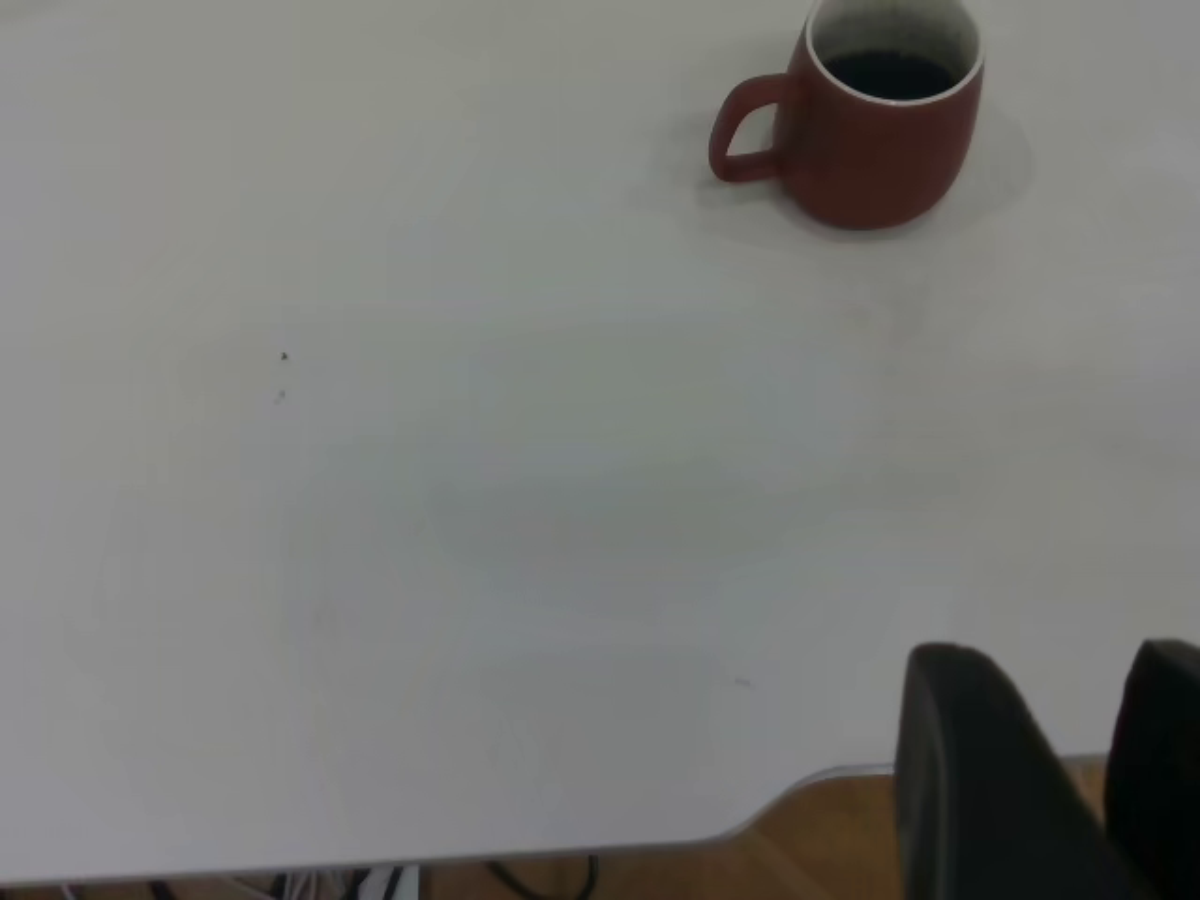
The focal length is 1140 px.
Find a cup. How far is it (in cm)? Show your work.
Location: (831, 158)
Opposite edges: (719, 114), (975, 114)
Span in the image = 975 - 719 = 256 px
Real span ≈ 12.6 cm
Depth = focal length × real span / span in the image = 1140 × 12.6 / 256 = 56.1 cm
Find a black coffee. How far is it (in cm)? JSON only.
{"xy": [882, 74], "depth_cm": 57.3}
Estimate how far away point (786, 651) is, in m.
0.494
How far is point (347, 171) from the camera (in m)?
0.616
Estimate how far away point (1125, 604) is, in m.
0.497
